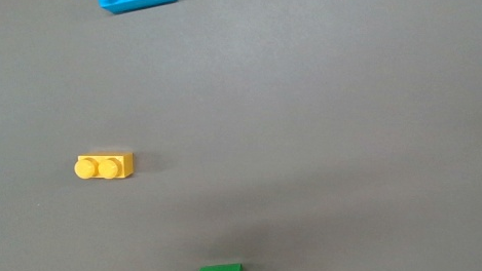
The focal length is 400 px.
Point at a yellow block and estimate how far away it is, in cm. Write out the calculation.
Location: (96, 165)
Opposite edges: (103, 152), (103, 178)
Span in pixels = 178 - 152 = 26 px
Real span ≈ 3.6 cm
Distance from the camera = focal length * real span / span in pixels = 400 * 3.6 / 26 = 55.4 cm
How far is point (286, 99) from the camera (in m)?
0.57
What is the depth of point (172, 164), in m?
0.58
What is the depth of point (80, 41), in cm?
55.1
